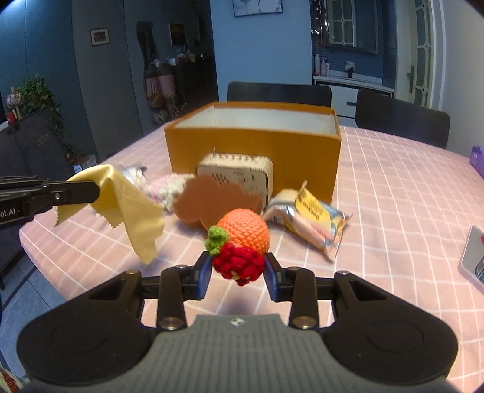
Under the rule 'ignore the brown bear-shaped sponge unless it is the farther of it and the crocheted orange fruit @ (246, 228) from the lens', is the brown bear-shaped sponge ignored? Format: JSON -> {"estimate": "no"}
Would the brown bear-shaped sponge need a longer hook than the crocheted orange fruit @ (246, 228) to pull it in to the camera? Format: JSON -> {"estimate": "yes"}
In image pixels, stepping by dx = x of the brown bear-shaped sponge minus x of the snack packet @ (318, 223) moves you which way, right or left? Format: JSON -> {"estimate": "left"}
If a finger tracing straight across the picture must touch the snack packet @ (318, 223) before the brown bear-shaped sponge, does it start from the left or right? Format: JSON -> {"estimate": "right"}
